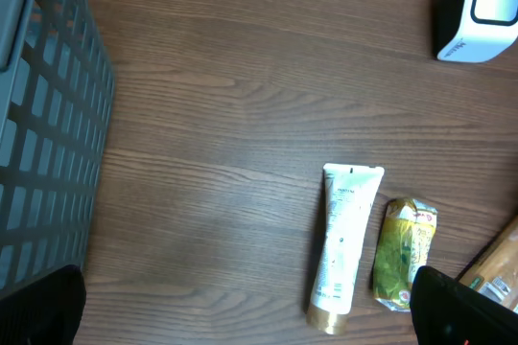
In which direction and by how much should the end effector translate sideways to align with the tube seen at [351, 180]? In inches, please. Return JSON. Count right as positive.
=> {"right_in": 5.4}
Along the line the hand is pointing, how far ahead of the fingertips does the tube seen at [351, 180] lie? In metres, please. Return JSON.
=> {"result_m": 0.282}
